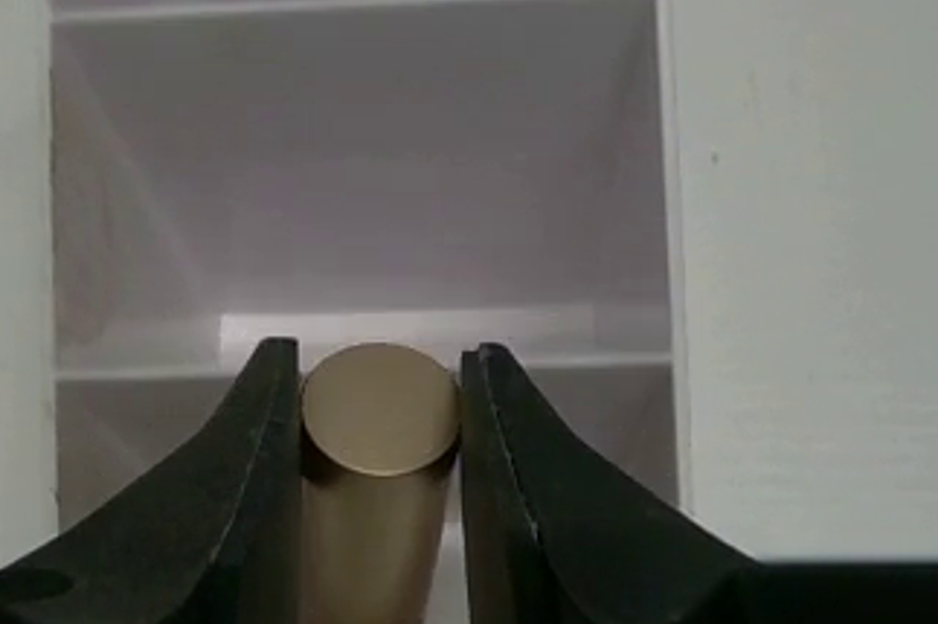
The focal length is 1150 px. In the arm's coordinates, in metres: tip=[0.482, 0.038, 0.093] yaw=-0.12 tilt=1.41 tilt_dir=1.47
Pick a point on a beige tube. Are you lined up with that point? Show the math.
Beige tube: at (381, 413)
Spot straight below the gripper: (385, 377)
Error right in the image ≈ 0.001 m
Error up in the image ≈ -0.011 m
Image right, in the arm's axes = (cos(yaw), sin(yaw)) = (cos(-0.12), sin(-0.12)) = (0.993, -0.120)
Image up, in the arm's axes = (-sin(yaw), cos(yaw)) = (0.120, 0.993)
Move = error right * image right + error up * image up = 0.001 * (0.993, -0.120) + (-0.011) * (0.120, 0.993) = (0.000, -0.011) m
New position = tip + move = (0.482, 0.038) + (0.000, -0.011) = (0.482, 0.027) m
Length of the move = sqrt(0.000^2 + (-0.011)^2) = 0.011 m
Lined up (within 0.02 m)? 0.011 < 0.02, so yes
